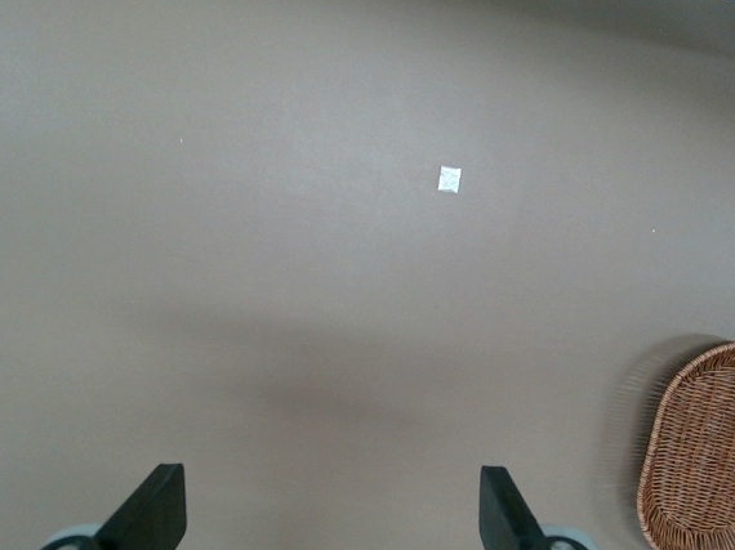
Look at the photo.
Input: Distance of the spot at (684, 285) from the lens? Measure in meters. Just the number.
Output: 0.613
Input: Checking: how far is the spot at (341, 549) from my camera right now? Measure in meters. Just the number.
Output: 0.627
Input: How far away from the viewer does the spot at (488, 52) sit? Measure in meters. Just the number.
Output: 0.571
Input: What's the 3D distance the spot at (488, 52) to the spot at (587, 77)? Measure in meters. Just the number.
Output: 0.119
Input: What distance is there between the spot at (660, 312) and the spot at (718, 403)? Measure in meters. Just the number.
Output: 0.146
Input: From the spot at (396, 316), how far is the spot at (684, 285)? Measure in meters. Just the number.
Output: 0.356
